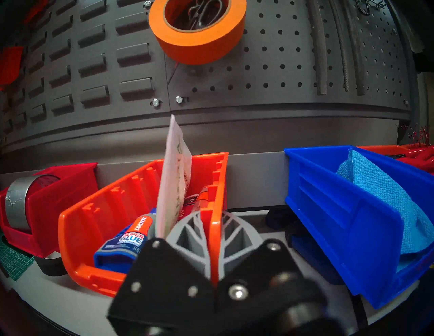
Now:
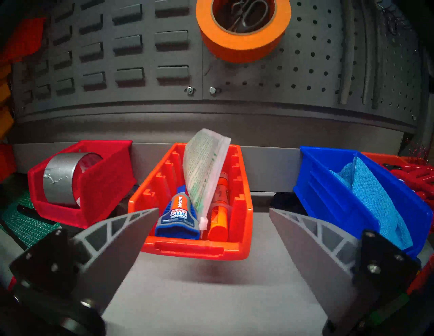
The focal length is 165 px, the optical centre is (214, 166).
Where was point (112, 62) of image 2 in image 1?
[78, 84]
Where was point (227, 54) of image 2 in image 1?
[184, 54]
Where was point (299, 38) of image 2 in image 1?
[264, 34]
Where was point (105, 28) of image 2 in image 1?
[73, 52]
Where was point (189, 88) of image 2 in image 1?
[154, 100]
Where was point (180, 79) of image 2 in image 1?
[144, 92]
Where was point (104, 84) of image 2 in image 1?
[71, 106]
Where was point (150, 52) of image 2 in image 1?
[114, 69]
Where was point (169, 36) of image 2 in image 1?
[130, 51]
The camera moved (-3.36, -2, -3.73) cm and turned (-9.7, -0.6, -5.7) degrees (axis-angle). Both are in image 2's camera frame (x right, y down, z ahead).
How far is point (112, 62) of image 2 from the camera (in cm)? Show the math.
Same point in image 1: (78, 84)
Lens distortion: too large to triangulate
Depth by eye ≈ 23.9 cm
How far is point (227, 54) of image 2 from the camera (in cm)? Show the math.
Same point in image 1: (184, 54)
Lens distortion: too large to triangulate
Depth by eye ≈ 18.8 cm
